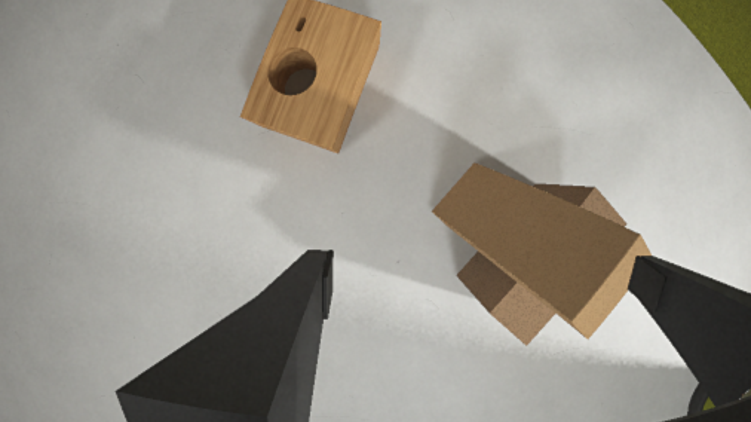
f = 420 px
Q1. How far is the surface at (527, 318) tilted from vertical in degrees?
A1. 90

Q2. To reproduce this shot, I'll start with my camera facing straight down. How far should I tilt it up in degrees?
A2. 5

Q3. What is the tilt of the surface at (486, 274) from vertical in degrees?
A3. 0

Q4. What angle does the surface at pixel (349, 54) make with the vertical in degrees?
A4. 90

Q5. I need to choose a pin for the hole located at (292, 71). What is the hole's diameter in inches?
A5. 1.3

